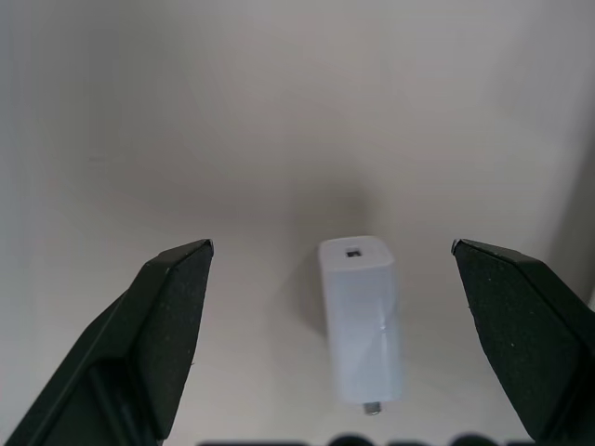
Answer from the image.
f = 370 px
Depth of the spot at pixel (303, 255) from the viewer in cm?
Roughly 13.7cm.
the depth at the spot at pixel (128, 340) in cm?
Roughly 6.0cm.
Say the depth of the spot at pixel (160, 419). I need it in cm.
Roughly 6.7cm.
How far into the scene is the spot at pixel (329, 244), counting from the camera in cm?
Roughly 12.4cm.
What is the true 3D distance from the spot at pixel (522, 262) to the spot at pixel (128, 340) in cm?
Roughly 7.8cm.
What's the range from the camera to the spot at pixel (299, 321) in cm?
Roughly 13.6cm.
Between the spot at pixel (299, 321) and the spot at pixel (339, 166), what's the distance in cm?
Roughly 5.9cm.
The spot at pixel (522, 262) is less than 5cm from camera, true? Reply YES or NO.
NO.
